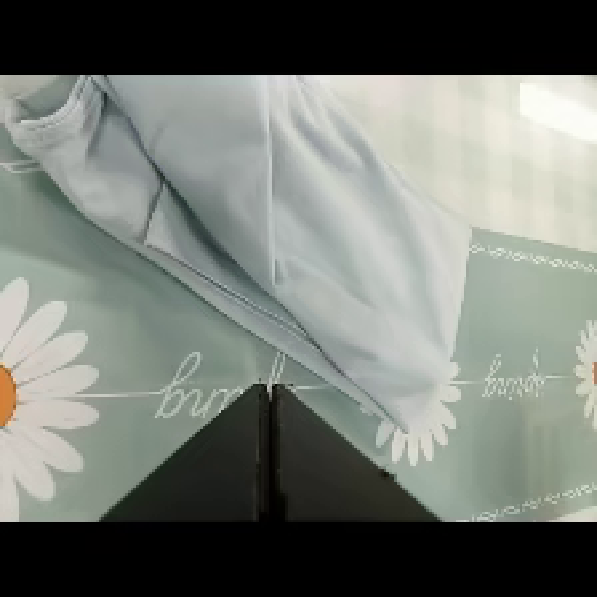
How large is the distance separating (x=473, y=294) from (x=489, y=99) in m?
0.196

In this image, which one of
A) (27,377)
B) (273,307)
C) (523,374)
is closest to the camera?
(27,377)

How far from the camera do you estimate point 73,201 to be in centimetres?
33.4

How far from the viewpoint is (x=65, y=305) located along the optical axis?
0.327 meters

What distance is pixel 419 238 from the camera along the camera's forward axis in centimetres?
50.7

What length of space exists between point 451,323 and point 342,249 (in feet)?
0.457

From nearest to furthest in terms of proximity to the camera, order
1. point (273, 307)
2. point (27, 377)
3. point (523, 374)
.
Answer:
point (27, 377)
point (273, 307)
point (523, 374)

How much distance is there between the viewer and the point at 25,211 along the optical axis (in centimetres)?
31.8

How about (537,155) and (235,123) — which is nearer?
(235,123)

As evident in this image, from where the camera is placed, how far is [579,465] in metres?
0.660

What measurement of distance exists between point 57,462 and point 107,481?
29 mm

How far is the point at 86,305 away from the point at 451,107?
15.34 inches

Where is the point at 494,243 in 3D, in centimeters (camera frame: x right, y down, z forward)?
(20.2, -6.1, 59.9)

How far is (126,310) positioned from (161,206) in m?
0.064

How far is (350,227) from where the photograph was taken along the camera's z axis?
45.2 centimetres

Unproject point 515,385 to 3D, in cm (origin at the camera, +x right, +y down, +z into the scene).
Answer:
(22.1, 7.1, 59.6)

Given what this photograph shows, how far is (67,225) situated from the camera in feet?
1.088

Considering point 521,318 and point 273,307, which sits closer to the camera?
point 273,307

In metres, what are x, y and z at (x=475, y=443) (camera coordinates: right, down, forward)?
(0.169, 0.115, 0.546)

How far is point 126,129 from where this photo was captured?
35.7 cm

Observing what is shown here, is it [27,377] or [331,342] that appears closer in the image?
[27,377]

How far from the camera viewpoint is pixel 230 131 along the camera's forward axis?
1.265 ft

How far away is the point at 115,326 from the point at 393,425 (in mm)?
235
